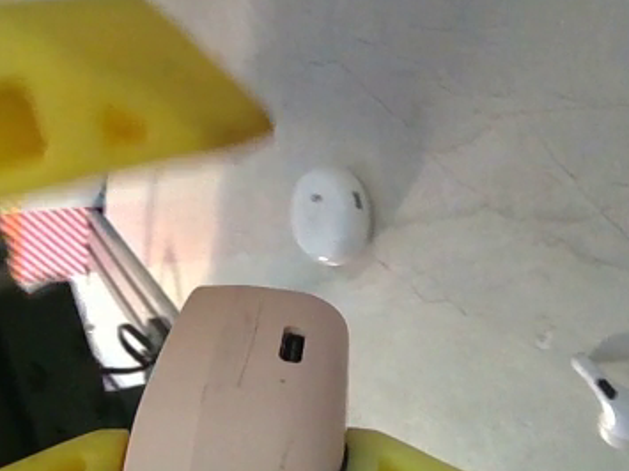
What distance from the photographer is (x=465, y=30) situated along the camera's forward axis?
0.28 metres

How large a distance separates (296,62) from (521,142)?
0.16m

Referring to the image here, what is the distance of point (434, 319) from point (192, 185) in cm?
25.6

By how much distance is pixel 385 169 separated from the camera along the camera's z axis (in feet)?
1.08

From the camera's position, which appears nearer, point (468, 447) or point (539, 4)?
point (539, 4)

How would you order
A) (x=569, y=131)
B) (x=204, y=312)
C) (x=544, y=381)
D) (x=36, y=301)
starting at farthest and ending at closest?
(x=544, y=381)
(x=569, y=131)
(x=36, y=301)
(x=204, y=312)

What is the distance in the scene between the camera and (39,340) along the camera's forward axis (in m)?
0.14

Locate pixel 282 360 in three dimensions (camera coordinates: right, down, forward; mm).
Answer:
(-4, 16, 91)

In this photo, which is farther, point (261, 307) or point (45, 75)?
point (261, 307)

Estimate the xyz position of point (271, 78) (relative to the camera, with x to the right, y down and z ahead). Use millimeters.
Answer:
(-25, -91, 403)

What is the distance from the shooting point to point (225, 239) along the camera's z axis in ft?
1.55

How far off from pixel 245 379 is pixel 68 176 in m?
0.03

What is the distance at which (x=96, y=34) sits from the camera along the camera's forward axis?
83 mm

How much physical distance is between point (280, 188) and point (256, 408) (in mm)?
325

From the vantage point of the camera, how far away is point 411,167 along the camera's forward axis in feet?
1.03

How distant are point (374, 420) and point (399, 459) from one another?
282mm

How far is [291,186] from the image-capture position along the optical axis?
39.6cm

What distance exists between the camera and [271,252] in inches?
16.68

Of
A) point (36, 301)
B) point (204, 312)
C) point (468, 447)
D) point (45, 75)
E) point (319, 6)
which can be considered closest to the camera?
point (45, 75)

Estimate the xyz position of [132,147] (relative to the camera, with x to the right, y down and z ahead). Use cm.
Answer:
(-2.1, -1.0, 7.9)

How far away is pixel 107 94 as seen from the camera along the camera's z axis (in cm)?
7.7

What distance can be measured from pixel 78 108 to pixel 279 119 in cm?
32.7

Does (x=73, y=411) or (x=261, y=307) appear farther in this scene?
(x=73, y=411)
